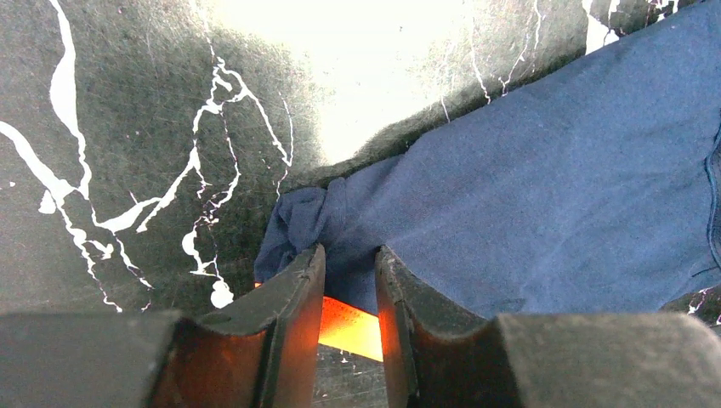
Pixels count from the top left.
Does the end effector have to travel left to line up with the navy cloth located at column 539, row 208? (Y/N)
N

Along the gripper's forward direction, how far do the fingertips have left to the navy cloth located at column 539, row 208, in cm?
Something like 1.9 cm.

